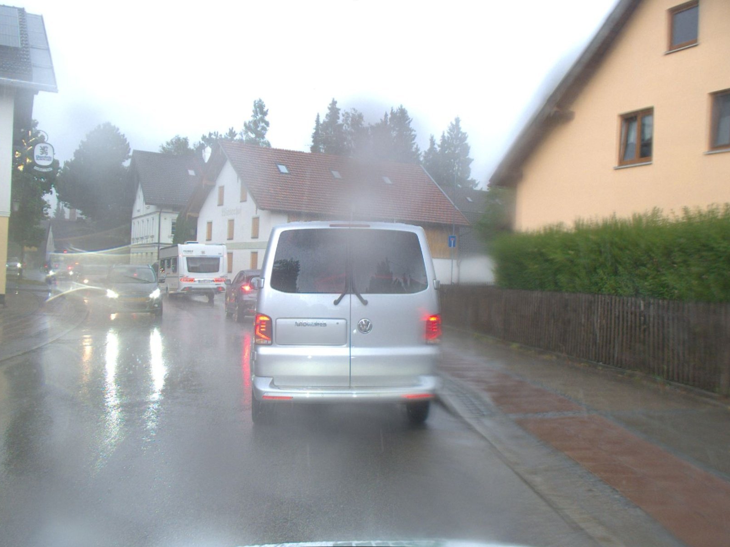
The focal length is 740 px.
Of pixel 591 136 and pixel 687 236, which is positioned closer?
pixel 687 236

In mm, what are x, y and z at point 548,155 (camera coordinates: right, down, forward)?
(4916, -3026, 19807)

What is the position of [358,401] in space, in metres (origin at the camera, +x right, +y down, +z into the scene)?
(-0.06, 1.09, 6.55)

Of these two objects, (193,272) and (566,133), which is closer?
(566,133)

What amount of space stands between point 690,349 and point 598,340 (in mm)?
2252

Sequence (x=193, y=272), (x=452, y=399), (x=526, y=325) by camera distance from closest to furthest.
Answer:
(x=452, y=399), (x=526, y=325), (x=193, y=272)

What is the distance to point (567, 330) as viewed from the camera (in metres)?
12.5

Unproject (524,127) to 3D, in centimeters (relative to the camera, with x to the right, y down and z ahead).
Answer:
(422, -369, 1956)

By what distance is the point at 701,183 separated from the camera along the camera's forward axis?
15.5m

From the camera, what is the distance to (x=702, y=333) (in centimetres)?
910

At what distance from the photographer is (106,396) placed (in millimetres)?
8702

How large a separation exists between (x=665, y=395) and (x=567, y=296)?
150 inches

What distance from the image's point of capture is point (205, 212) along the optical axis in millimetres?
52952

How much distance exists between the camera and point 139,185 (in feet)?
248

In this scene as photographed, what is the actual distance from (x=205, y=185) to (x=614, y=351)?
43628 millimetres

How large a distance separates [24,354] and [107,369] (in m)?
3.58

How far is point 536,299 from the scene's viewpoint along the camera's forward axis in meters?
13.8

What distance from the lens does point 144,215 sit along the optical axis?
72.5m

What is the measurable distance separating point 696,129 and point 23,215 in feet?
119

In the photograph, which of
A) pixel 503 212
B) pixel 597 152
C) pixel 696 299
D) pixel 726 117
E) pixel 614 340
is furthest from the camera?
pixel 503 212

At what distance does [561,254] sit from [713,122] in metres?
5.38

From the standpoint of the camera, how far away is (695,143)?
620 inches

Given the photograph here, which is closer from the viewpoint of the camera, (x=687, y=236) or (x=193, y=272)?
(x=687, y=236)
